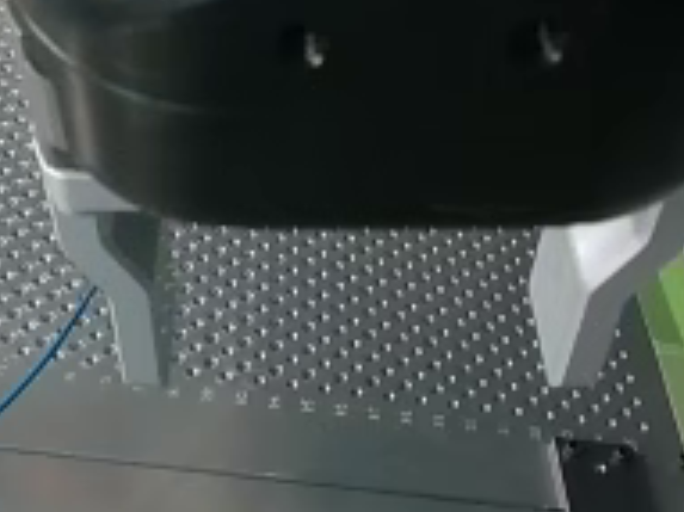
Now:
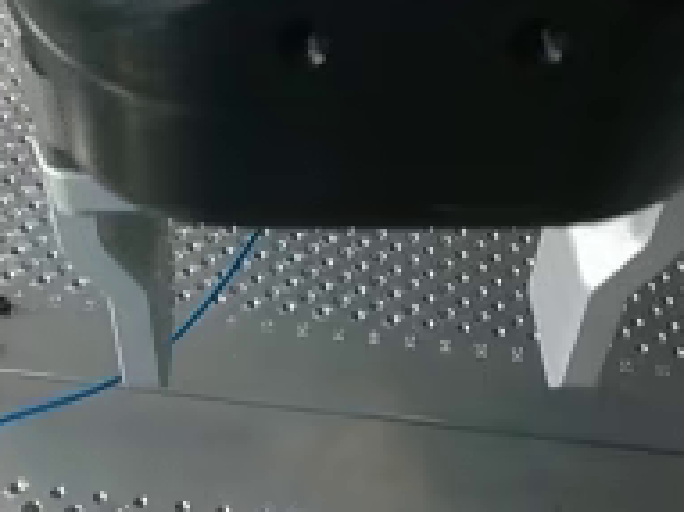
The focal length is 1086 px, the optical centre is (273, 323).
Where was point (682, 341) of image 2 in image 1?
[488, 397]
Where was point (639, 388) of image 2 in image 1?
[450, 441]
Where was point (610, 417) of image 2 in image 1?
[423, 469]
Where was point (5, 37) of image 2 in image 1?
out of view
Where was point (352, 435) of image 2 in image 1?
[183, 489]
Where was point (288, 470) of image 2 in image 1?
out of view
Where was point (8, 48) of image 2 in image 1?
out of view
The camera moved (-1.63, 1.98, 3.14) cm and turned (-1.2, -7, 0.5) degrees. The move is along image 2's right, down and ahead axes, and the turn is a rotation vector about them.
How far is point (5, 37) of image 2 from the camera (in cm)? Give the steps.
In image 1: out of view, so can't triangulate
Estimated depth ~ 77.1 cm
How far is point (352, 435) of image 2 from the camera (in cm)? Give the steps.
In image 1: (183, 489)
Lens distortion: small
With the camera's turn undone = (183, 489) rotated by (1.2, 7, -0.5) degrees = (317, 466)
Disparity in x = 317 - 352 = -35 px
Pixels from centre = 317 - 273 = 44 px
Depth = (focal length * move right - pixels from centre * move ahead) / disparity = (1086 * (-1.63) - 44 * 3.14) / (-35) = (-1770.18 - 138.16) / (-35) = -1908.34 / (-35) = 54.5 cm
